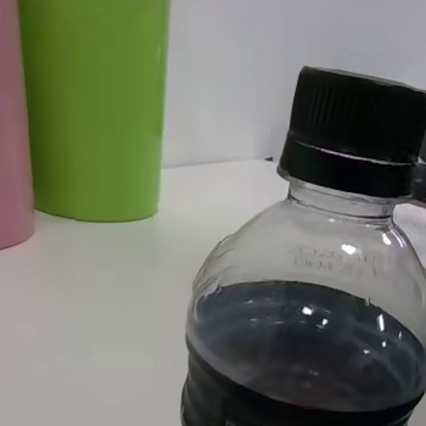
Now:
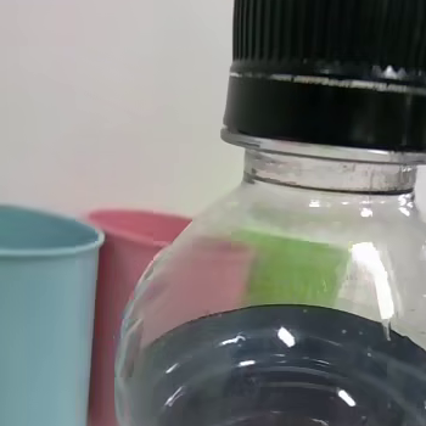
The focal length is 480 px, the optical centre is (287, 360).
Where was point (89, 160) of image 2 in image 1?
out of view
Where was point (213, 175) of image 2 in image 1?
out of view
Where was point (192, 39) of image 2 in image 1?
out of view
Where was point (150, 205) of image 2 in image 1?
out of view
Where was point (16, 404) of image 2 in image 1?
out of view
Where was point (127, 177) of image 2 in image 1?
out of view
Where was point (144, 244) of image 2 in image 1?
out of view
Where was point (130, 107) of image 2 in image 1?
out of view
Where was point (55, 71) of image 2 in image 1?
out of view
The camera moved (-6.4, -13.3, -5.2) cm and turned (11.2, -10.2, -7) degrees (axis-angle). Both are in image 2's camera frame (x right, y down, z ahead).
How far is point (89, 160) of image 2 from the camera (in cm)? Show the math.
Same point in image 1: out of view, so can't triangulate
Estimated depth ≈ 47.6 cm
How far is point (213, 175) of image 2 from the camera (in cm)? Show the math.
Same point in image 1: out of view, so can't triangulate
Estimated depth ≈ 58.4 cm
